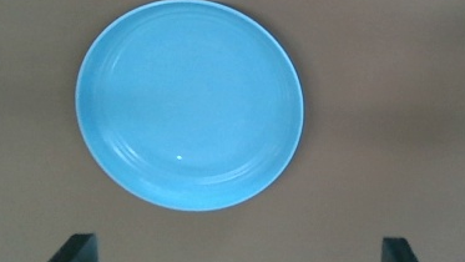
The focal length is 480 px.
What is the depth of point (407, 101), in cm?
43.8
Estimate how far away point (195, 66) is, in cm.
42.7
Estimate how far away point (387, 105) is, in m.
0.439
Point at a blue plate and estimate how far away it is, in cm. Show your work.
Pixel: (191, 96)
Edges: (76, 104), (302, 104)
Span in the image = 302 - 76 = 226 px
Actual span ≈ 19.9 cm
Distance = focal length · actual span / span in the image = 480 · 19.9 / 226 = 42.3 cm
